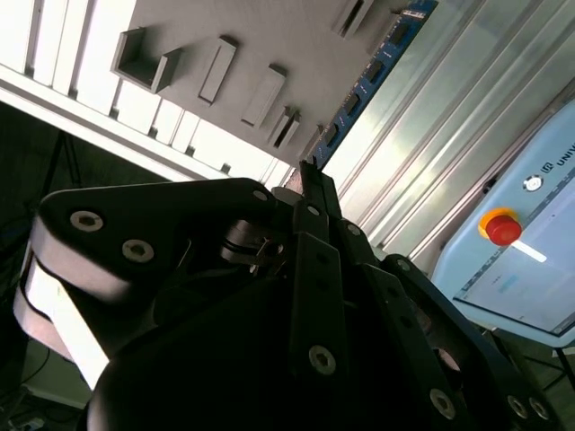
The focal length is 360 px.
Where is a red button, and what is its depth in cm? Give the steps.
Location: (504, 231)
Opposite edges: (490, 239), (515, 221)
Size in the image = sqrt((515 - 490)^2 + (239 - 221)^2) = 31 px
True size ≈ 2.8 cm
Distance from the camera = focal length * true size / size in the image = 360 * 2.8 / 31 = 32.5 cm
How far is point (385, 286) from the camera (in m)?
0.10
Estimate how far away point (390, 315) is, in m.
0.08
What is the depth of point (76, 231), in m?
0.07
